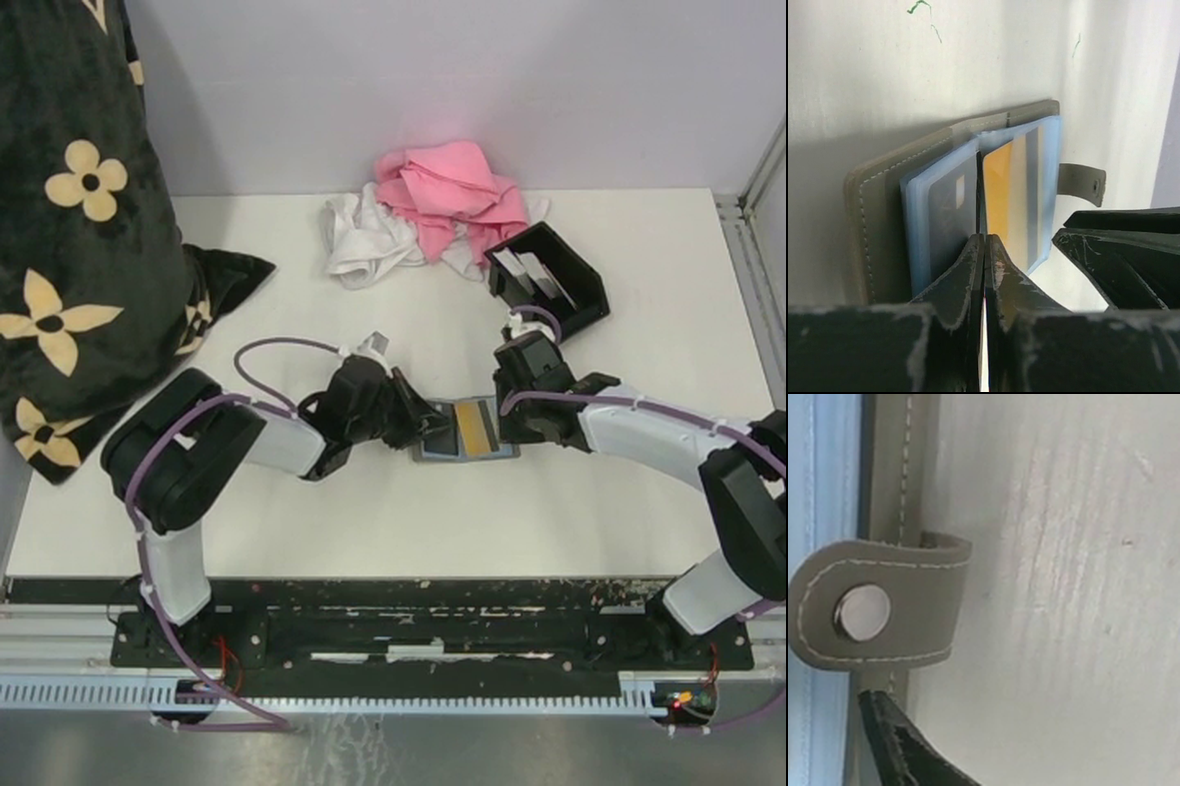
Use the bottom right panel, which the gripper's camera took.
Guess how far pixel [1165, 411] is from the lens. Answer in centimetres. 15.8 centimetres.
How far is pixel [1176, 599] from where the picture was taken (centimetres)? 16.8 centimetres.
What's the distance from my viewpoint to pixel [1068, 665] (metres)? 0.171 metres.
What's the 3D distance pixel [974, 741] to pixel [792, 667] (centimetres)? 4.3 centimetres.
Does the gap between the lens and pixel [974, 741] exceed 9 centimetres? Yep.
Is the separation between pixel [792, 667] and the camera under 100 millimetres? Nope.
